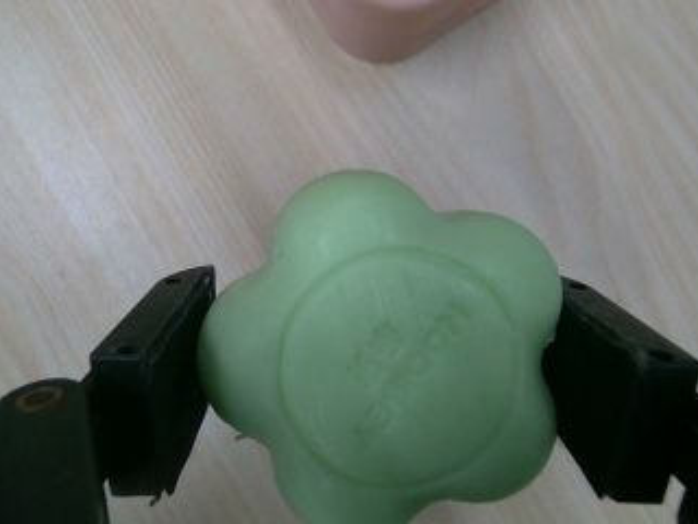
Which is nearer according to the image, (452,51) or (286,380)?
(286,380)

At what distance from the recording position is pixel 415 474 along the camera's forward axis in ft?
0.234

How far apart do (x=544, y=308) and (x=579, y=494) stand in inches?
5.04

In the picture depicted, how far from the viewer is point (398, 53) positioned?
5.96 inches

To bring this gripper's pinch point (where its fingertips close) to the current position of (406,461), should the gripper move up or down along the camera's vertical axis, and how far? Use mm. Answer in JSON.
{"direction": "down", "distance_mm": 23}

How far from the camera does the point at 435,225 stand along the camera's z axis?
0.242ft

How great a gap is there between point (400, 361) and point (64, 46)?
0.498ft

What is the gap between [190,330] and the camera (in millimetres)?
80

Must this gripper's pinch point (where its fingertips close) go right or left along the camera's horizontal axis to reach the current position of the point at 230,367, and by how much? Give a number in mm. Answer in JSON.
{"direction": "left", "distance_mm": 21}

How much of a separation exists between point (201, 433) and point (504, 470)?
113 mm

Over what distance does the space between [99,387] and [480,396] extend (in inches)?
2.18

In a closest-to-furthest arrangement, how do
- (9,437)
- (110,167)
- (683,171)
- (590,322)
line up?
(9,437) < (590,322) < (110,167) < (683,171)

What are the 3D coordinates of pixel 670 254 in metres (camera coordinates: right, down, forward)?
(0.112, -0.003, 0.172)

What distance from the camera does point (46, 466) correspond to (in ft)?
0.165

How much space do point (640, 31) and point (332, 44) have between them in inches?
4.15

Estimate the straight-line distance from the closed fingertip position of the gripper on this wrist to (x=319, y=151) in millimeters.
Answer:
63

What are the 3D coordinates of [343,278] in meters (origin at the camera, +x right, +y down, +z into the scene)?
(-0.001, 0.002, 0.068)

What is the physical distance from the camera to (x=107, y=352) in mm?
65

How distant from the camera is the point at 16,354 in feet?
0.488

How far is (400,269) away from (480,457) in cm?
3.2

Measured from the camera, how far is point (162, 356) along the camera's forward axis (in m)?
0.069

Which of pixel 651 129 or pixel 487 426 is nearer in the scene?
pixel 487 426

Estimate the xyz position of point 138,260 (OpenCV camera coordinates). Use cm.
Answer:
(-6.9, 0.0, 15.2)

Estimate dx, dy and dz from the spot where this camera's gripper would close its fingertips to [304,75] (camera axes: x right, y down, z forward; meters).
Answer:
(-0.017, -0.068, 0.043)

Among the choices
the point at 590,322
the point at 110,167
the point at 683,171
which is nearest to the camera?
the point at 590,322

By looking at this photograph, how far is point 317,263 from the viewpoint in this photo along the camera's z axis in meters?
0.070
